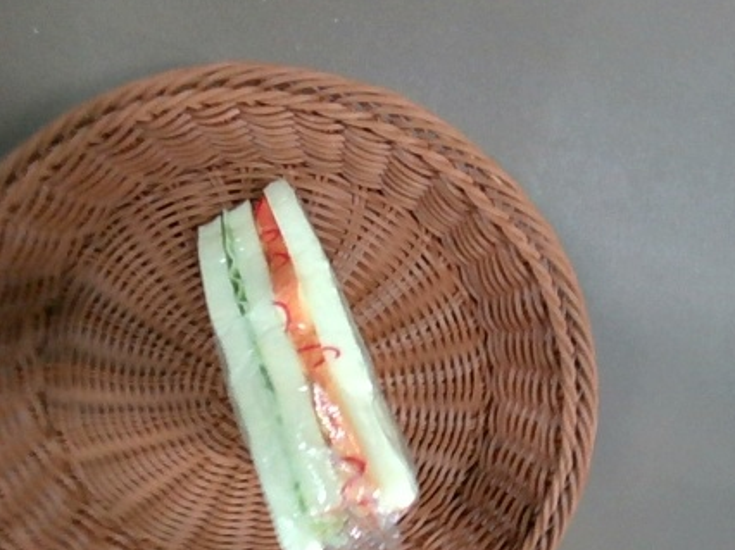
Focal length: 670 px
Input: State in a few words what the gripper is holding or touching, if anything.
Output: Nothing; no gripper is visible
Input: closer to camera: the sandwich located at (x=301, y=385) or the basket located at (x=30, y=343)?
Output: the sandwich
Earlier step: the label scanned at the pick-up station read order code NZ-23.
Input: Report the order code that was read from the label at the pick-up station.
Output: The order code was NZ-23.
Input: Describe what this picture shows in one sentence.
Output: A plastic-wrapped sandwich on white bread with green and orange-red fillings lies in a round brown wicker basket on a plain grey surface.
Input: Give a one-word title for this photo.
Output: Sandwich
